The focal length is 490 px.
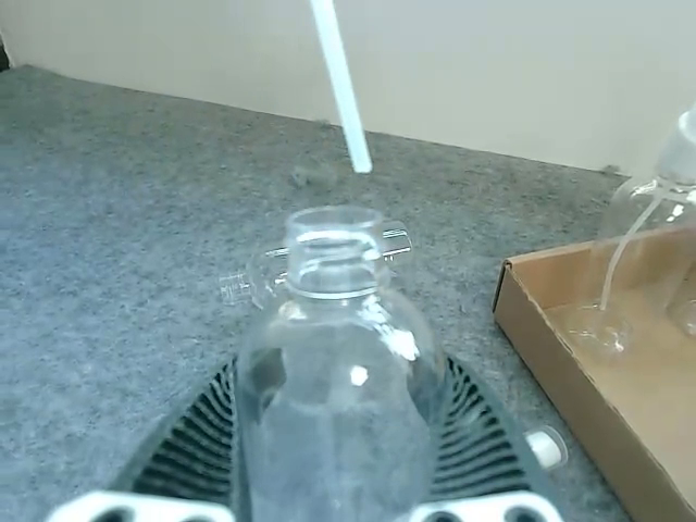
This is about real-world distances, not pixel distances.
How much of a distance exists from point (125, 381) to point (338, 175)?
0.771 ft

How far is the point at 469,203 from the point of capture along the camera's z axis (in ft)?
1.255

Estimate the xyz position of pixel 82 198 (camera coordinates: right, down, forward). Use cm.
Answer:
(-21.6, -4.9, 38.1)

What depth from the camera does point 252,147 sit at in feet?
1.483

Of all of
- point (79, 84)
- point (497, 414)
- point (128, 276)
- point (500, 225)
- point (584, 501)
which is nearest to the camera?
point (497, 414)

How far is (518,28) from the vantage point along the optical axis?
38.2cm

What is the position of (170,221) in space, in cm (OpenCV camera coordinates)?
(-14.0, -3.0, 36.2)

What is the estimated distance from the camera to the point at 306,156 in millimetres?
443

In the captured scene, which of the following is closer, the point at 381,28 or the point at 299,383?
the point at 299,383

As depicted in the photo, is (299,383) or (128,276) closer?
(299,383)

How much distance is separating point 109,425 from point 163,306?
8.0 centimetres

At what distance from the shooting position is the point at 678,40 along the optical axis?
0.348m

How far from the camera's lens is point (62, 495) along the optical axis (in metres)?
0.208

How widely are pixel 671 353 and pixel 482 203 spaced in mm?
168

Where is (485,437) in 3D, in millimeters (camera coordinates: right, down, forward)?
(22, 32, 88)

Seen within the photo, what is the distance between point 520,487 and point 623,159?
40.6 centimetres

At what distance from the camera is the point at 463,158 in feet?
1.447

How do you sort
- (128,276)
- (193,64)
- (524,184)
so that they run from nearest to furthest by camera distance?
(128,276) < (524,184) < (193,64)

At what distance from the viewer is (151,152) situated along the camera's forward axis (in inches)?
17.30

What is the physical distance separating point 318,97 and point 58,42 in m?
0.330

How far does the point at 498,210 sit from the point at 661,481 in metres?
0.232

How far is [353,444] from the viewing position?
96 mm

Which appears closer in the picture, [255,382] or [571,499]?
[255,382]
